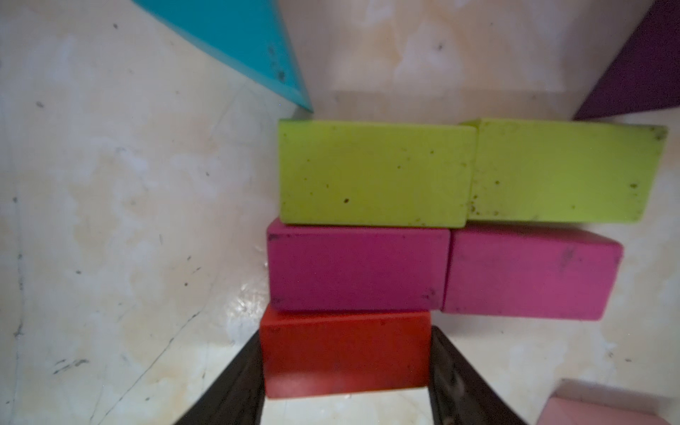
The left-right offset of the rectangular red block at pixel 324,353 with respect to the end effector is 0.6 cm left.
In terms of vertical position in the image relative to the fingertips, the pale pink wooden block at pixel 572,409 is further down.
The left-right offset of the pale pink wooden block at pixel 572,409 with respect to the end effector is 10.3 cm right.
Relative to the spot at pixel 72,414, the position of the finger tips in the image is higher.
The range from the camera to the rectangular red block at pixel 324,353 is 8.4 cm.
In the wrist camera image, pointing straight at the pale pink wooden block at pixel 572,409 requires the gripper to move down.
